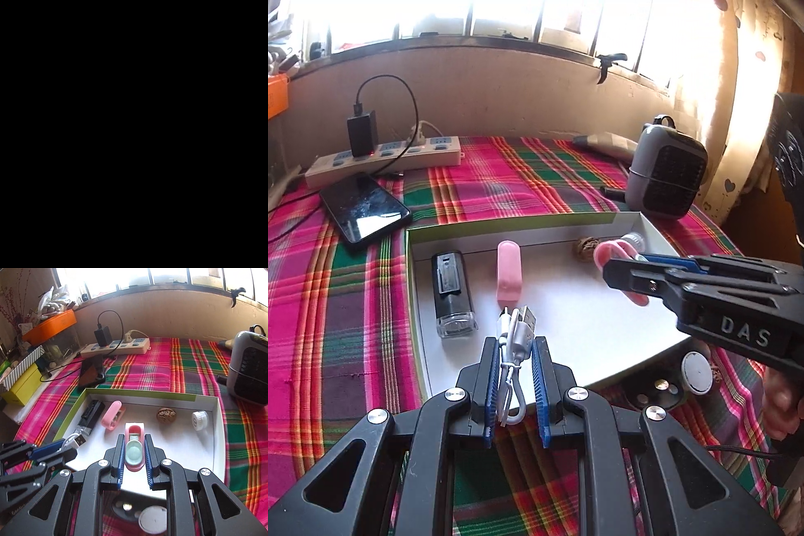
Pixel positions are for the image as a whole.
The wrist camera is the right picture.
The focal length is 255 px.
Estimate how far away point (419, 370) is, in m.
0.123
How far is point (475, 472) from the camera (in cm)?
11.3
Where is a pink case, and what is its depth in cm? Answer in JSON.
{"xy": [610, 252], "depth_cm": 14.9}
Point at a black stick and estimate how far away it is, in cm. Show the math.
Location: (452, 295)
Endpoints: (434, 297), (468, 292)
Size in the image = sqrt((468 - 434)^2 + (297 - 292)^2) = 34 px
Physical size: about 2.4 cm
Distance = focal length * physical size / size in the image = 255 * 2.4 / 34 = 18.0 cm
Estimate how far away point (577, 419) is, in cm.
7.0
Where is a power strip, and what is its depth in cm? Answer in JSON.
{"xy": [383, 159], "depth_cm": 29.7}
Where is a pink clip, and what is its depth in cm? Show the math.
Location: (509, 272)
Endpoints: (509, 308), (510, 240)
Size in the image = sqrt((510 - 509)^2 + (308 - 240)^2) = 68 px
Physical size: about 5.2 cm
Distance = focal length * physical size / size in the image = 255 * 5.2 / 68 = 19.5 cm
